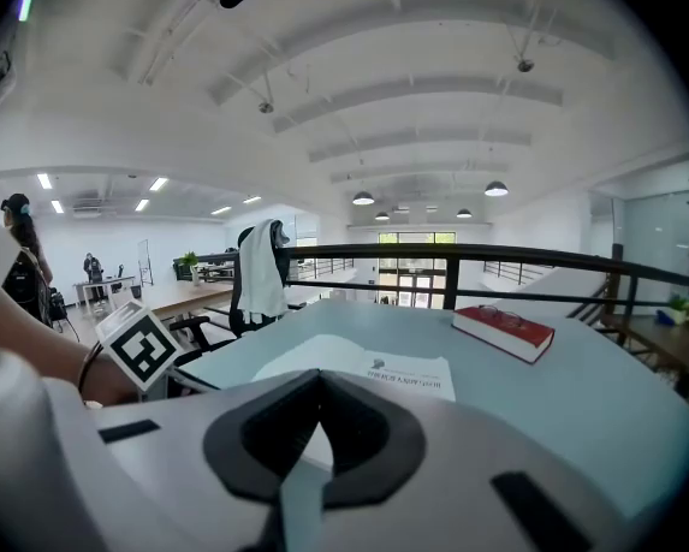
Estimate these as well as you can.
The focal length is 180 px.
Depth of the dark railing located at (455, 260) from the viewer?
approx. 3 feet

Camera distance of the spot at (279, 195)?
approx. 12 feet

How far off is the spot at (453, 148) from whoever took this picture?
approx. 12 feet

